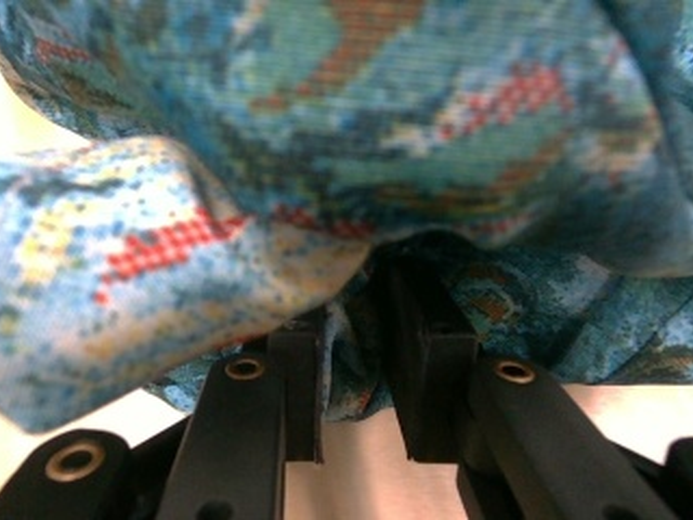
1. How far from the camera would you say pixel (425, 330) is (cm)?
7 centimetres
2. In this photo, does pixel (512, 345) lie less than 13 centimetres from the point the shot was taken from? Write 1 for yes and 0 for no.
1
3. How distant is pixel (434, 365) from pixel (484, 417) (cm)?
1 centimetre
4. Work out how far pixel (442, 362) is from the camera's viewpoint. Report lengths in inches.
3 inches
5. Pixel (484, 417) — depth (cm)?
6 centimetres
